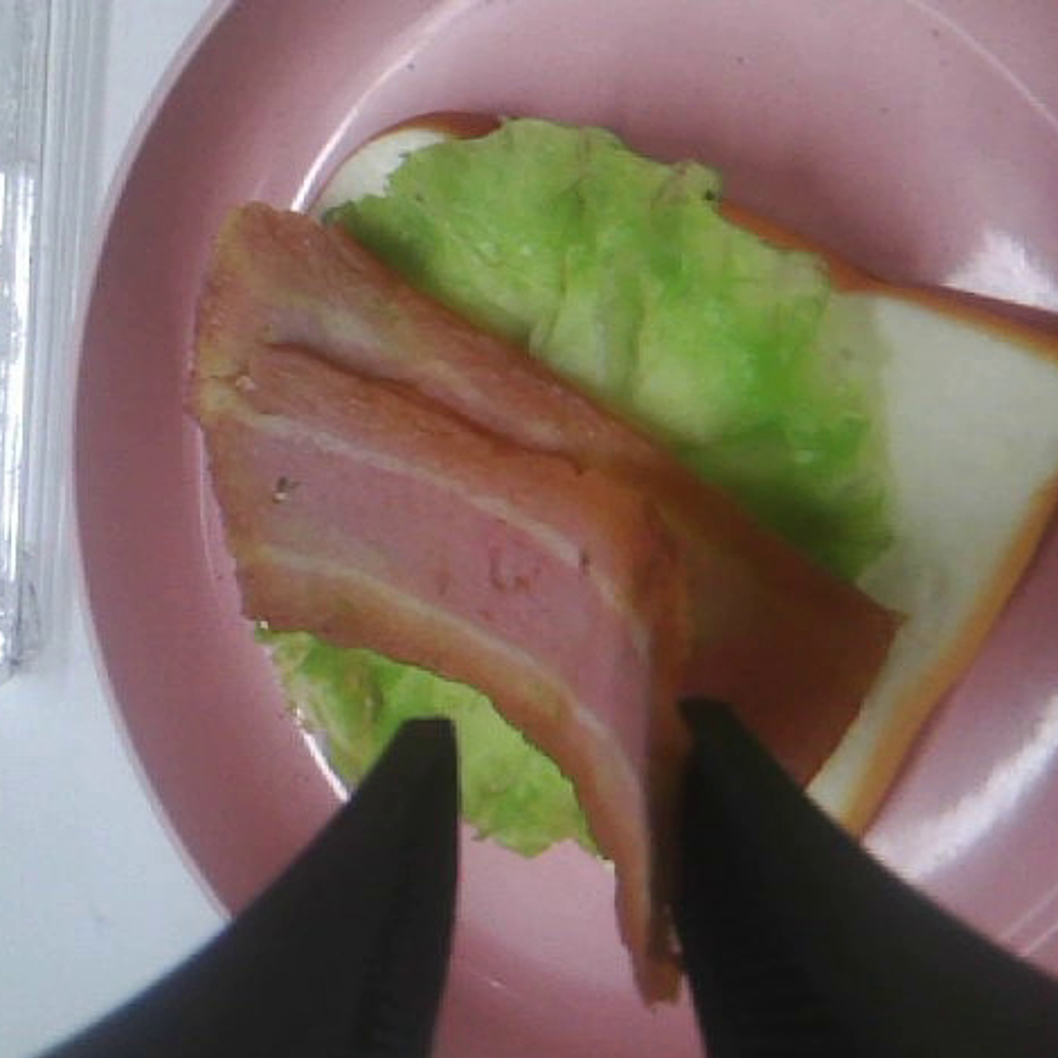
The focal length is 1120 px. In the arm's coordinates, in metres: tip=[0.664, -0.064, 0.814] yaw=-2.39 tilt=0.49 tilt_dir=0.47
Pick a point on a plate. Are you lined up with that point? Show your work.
Plate: pixel (1050, 158)
Where the gripper would land: (736, 601)
Gap right in the image ≈ 0.039 m
Gap up in the image ≈ 0.068 m
Image right, in the arm's axes = (cos(yaw), sin(yaw)) = (cos(-2.39), sin(-2.39)) = (-0.731, -0.683)
Image up, in the arm's axes = (-sin(yaw), cos(yaw)) = (0.683, -0.731)
Move = gap right × image right + gap up × image up = 0.039 × (-0.731, -0.683) + 0.068 × (0.683, -0.731) = (0.018, -0.076) m
Goal = tip + move = (0.664, -0.064) + (0.018, -0.076) = (0.682, -0.140) m
Length of the move = √(0.018² + (-0.076)²) = 0.078 m
Lined up (within 0.02 m)? 0.078 ≥ 0.02, so no
